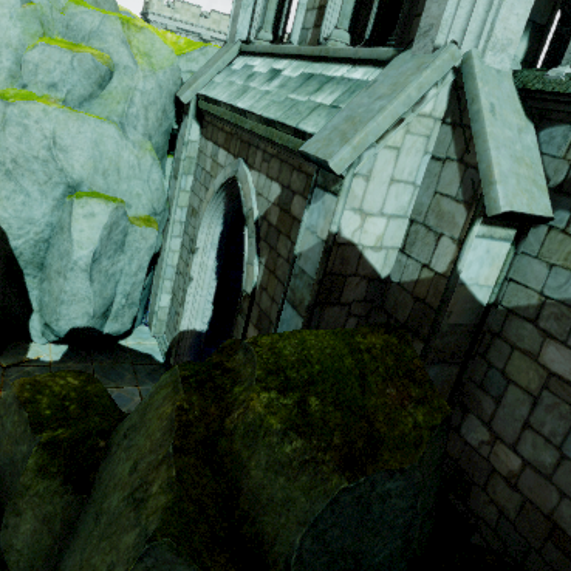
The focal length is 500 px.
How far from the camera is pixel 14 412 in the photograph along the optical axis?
5155 mm

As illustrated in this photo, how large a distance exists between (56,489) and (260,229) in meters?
4.90

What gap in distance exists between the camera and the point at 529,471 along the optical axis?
536 cm

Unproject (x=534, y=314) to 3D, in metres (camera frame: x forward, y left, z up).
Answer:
(5.36, -2.57, -0.29)

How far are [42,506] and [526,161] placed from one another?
5711 mm

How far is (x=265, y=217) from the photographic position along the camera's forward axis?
7.95m

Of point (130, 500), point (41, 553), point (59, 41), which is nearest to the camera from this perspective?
point (130, 500)

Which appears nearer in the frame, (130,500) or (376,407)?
(130,500)

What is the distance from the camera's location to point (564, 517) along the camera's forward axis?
5040mm

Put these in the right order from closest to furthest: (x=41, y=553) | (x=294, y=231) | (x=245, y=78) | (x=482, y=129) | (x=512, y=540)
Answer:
(x=41, y=553)
(x=482, y=129)
(x=512, y=540)
(x=294, y=231)
(x=245, y=78)

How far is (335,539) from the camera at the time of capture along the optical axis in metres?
4.18

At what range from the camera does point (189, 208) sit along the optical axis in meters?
11.7

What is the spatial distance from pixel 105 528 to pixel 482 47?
576 cm

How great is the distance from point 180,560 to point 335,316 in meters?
3.44

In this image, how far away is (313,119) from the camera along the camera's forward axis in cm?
651

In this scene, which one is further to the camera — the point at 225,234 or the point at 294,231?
the point at 225,234

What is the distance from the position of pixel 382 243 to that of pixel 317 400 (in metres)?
2.42

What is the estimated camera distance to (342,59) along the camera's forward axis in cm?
716

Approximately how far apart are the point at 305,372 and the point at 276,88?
17.8 ft

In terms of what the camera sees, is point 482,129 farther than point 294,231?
No

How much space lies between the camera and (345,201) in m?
5.53

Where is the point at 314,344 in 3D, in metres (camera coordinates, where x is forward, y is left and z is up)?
(4.76, -0.26, -0.54)

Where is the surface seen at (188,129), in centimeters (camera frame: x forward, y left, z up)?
(1104, 226, 360)
